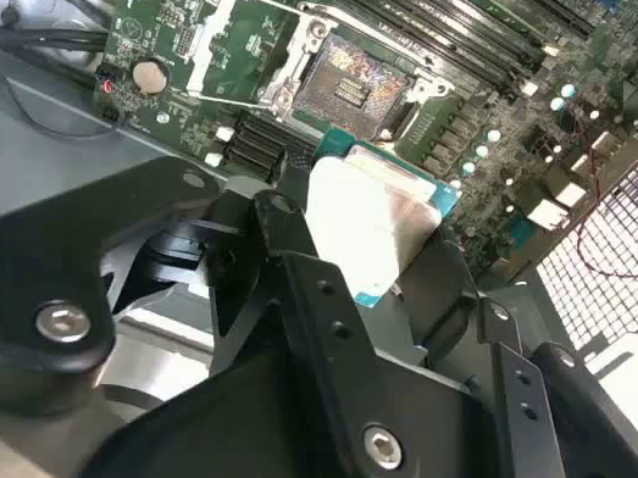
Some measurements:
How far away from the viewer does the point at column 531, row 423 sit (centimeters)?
The camera is 7.9 cm from the point at column 531, row 423.

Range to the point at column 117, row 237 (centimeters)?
It's 7.9 cm away.

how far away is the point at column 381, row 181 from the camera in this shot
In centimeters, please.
Estimated at 13.7 cm.

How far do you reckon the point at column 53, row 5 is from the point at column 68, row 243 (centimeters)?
I'd say 29.4 cm.

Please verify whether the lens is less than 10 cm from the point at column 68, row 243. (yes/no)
yes

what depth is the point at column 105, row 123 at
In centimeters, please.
Somewhere near 31.2 cm.

